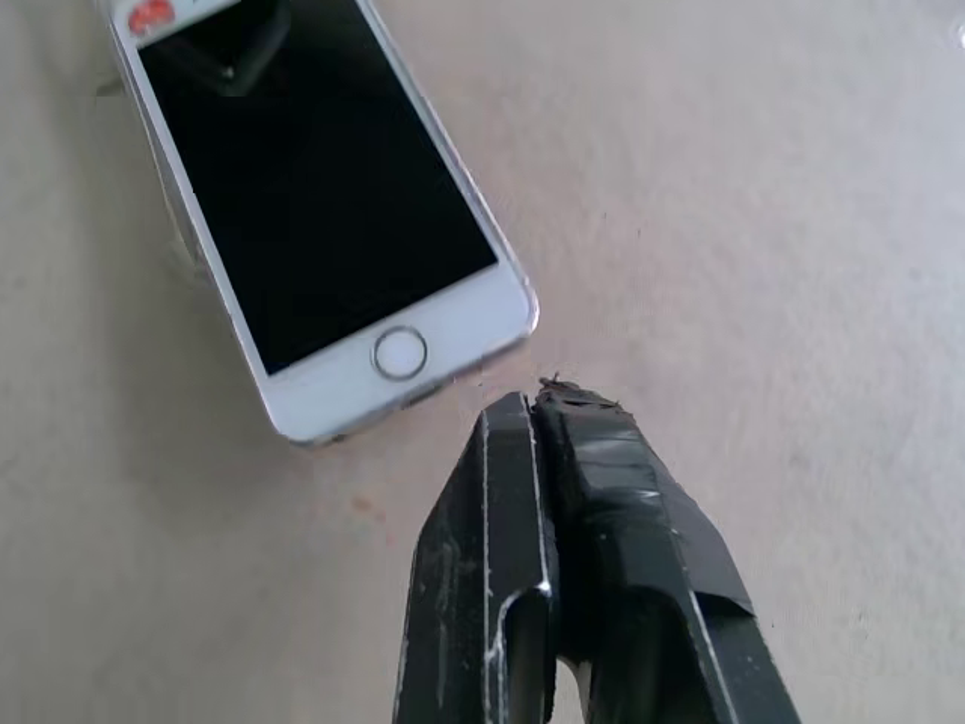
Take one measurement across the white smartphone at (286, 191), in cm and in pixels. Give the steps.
True size ≈ 5.7 cm
Opposite edges: (193, 236), (437, 120)
Size in the image = √((437 - 193)² + (236 - 120)²) = 270 px
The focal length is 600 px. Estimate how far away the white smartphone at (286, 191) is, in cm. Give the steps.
Depth = focal length · true size / size in the image = 600 · 5.7 / 270 = 12.7 cm
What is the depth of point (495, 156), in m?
0.143
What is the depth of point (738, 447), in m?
0.127
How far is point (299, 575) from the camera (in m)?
0.120
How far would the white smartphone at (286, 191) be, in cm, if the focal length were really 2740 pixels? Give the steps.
Depth = focal length · true size / size in the image = 2740 · 5.7 / 270 = 57.8 cm
